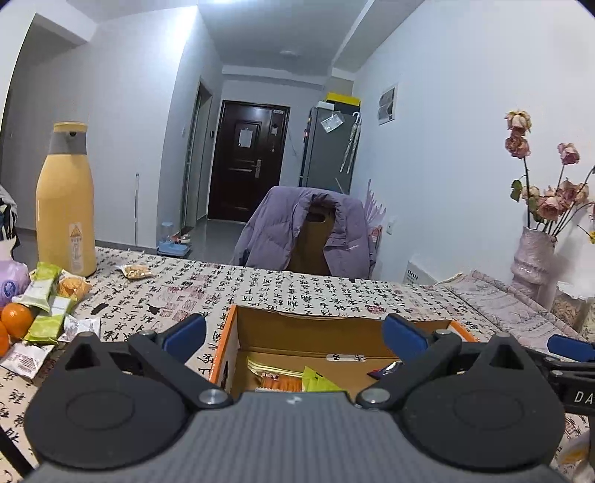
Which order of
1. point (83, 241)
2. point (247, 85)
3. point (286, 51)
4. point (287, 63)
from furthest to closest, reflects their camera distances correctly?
1. point (247, 85)
2. point (287, 63)
3. point (286, 51)
4. point (83, 241)

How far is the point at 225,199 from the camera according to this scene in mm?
4637

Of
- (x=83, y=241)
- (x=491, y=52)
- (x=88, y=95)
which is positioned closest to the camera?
(x=83, y=241)

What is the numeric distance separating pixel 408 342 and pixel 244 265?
118.6 cm

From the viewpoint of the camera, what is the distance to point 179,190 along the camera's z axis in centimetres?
315.0

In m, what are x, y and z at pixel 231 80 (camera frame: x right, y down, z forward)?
(-1.087, -2.857, 4.051)

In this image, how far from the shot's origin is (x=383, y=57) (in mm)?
2201

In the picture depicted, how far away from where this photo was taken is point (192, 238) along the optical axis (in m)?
3.38

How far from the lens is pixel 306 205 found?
3.934ft

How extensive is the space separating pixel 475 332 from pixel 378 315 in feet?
0.73

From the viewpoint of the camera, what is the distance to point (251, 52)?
3281 mm

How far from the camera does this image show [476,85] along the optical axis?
0.98 meters

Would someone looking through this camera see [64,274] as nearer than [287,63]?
Yes

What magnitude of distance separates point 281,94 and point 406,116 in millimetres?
3126

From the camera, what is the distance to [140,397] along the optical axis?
0.168 feet

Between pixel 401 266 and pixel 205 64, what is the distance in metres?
3.34

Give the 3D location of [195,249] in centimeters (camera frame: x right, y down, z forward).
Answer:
(-111.9, 1.7, 297.8)

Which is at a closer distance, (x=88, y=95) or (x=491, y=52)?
(x=491, y=52)

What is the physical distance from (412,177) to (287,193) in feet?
3.14

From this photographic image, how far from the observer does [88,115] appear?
209.7 cm

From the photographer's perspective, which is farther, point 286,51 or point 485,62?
point 286,51

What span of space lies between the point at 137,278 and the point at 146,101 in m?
2.52

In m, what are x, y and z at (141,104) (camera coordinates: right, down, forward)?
(-1.517, -1.417, 2.175)
